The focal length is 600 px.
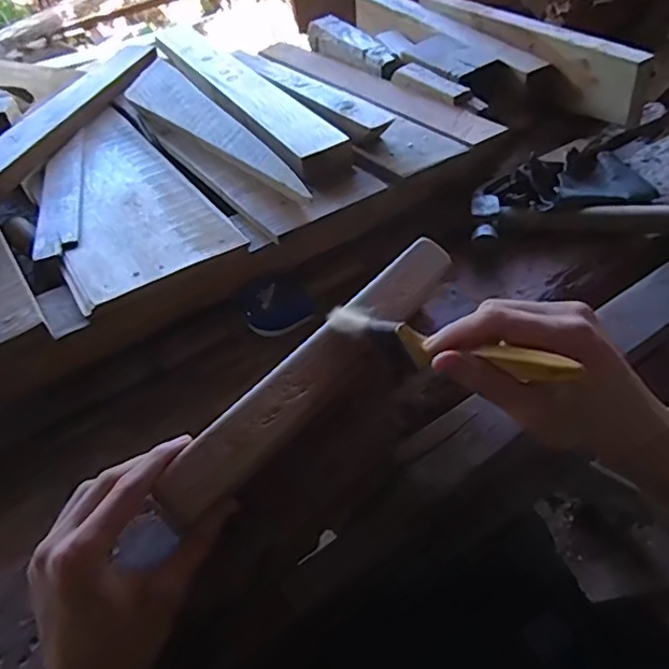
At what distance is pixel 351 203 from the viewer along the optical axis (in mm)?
576

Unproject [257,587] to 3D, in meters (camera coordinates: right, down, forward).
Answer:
(-0.050, 0.165, 0.393)

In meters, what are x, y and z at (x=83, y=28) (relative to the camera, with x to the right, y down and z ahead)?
(-0.901, -1.097, 2.157)

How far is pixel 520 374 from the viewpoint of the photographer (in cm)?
34.5

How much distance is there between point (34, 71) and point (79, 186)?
3.842 ft

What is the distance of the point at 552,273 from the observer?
56.9 cm

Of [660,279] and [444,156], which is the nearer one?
[660,279]

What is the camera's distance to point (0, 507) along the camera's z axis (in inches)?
17.11

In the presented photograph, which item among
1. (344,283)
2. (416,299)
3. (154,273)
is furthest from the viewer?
(344,283)

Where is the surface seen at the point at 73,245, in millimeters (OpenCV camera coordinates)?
(-240, -81, 552)

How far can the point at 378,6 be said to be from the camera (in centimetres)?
91.6

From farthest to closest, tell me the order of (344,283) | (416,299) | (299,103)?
(299,103) → (344,283) → (416,299)

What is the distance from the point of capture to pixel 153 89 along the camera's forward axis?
0.734 meters

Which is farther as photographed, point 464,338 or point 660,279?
point 660,279

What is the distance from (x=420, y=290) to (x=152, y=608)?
0.285m

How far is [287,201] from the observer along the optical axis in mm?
580

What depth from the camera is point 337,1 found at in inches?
63.57

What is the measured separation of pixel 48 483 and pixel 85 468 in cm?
2.7

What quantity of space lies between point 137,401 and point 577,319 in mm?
351

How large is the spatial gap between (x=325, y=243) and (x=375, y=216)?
0.188 feet

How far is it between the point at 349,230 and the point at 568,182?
0.794 ft

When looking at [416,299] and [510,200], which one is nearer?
[416,299]

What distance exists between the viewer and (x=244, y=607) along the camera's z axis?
380mm
